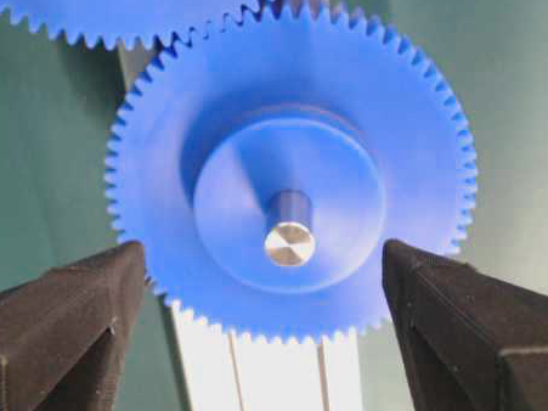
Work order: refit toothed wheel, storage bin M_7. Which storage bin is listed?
The storage bin listed is M_7.

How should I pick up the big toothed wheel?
Grip it by its raised round hub and lift it straight along the pin so the teeth aren't damaged.

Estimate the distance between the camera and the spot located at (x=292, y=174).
Around 7.7 inches.

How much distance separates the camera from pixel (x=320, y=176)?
Around 7.7 inches.

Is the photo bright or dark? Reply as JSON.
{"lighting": "bright"}

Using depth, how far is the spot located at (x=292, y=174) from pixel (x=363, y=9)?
Around 2.8 inches.

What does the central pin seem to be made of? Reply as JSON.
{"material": "metal"}

